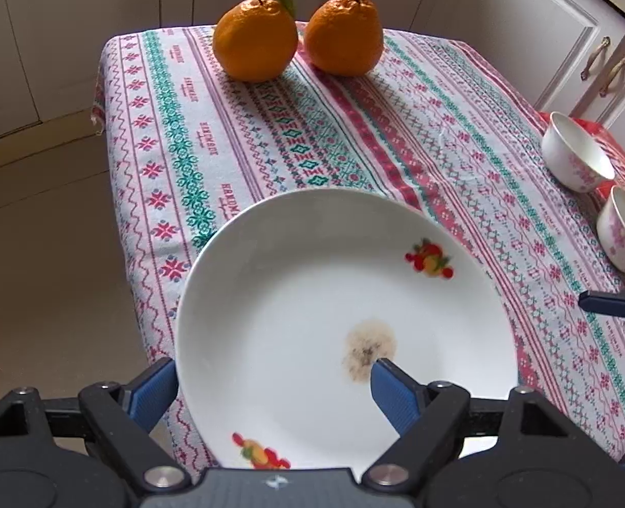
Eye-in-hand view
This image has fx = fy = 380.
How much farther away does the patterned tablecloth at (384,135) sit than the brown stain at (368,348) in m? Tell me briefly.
Looks like 0.135 m.
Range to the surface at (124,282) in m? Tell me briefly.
The surface at (124,282) sits about 0.777 m away.
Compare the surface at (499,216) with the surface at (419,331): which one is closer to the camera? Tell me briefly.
That's the surface at (419,331).
